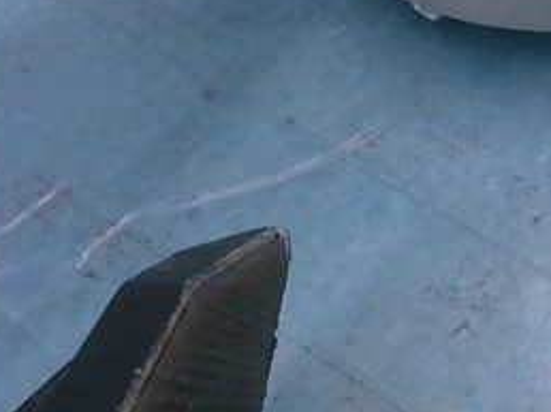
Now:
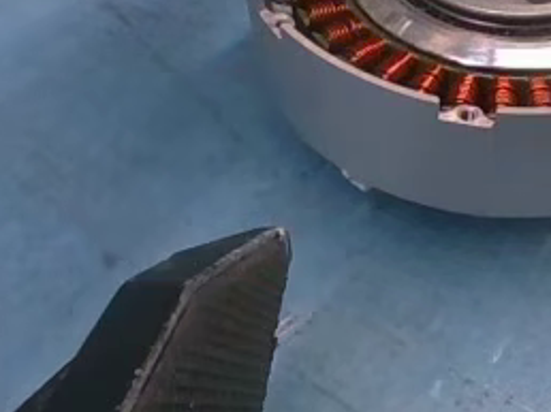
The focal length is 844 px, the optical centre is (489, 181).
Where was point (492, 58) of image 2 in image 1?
out of view
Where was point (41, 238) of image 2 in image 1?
[151, 77]
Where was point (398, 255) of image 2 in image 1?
[455, 81]
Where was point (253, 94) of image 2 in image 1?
out of view
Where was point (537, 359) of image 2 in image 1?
out of view
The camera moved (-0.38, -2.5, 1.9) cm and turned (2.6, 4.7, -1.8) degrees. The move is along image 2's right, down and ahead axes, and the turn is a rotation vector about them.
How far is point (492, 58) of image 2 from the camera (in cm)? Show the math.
Same point in image 1: out of view, so can't triangulate
Depth by eye ~ 13.6 cm
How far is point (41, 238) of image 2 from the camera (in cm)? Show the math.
Same point in image 1: (151, 77)
Lens distortion: too large to triangulate
Depth by eye ~ 13.9 cm
